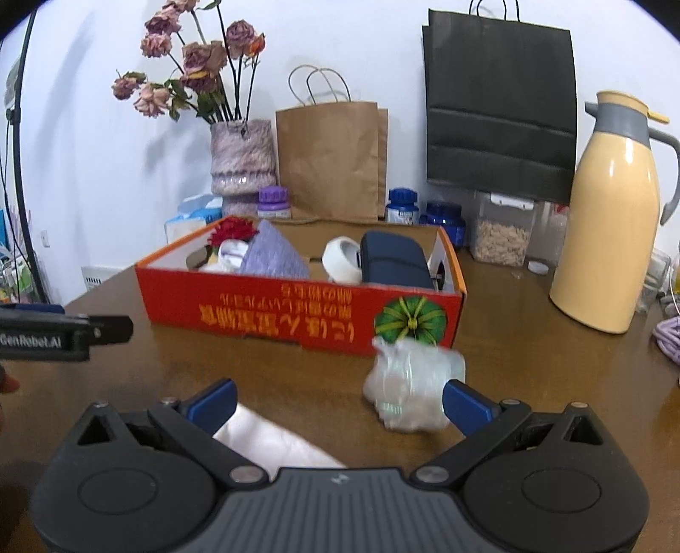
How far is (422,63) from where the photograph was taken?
45.0cm

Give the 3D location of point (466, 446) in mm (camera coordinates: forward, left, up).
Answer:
(66, -30, -33)

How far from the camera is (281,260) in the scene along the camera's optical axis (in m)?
0.343

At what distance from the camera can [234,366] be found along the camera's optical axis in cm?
25.7

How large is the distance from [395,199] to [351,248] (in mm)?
252

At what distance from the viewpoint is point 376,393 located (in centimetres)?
18.9

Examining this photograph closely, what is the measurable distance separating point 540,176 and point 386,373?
17.20 inches

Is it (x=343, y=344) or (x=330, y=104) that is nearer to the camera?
(x=343, y=344)

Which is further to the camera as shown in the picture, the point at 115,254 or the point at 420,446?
the point at 115,254

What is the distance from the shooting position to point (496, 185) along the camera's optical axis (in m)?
0.425

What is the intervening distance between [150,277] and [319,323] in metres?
0.184

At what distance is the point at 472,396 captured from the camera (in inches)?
4.24

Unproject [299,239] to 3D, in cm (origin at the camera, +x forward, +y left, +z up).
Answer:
(47.2, 6.3, 10.3)

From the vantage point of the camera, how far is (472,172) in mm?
429

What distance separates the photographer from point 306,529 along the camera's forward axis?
0.041 metres

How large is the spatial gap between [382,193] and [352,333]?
1.263ft

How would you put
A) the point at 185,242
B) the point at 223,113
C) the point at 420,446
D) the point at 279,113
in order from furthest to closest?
the point at 279,113 > the point at 223,113 > the point at 185,242 > the point at 420,446

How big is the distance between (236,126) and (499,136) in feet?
1.459

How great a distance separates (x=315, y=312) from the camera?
0.259m

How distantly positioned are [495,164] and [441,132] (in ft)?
0.319

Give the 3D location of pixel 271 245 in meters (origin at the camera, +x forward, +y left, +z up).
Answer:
(0.354, 0.080, 0.071)

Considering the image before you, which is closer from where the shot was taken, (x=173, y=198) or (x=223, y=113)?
(x=223, y=113)

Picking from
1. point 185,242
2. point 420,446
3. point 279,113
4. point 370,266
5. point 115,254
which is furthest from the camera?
point 115,254
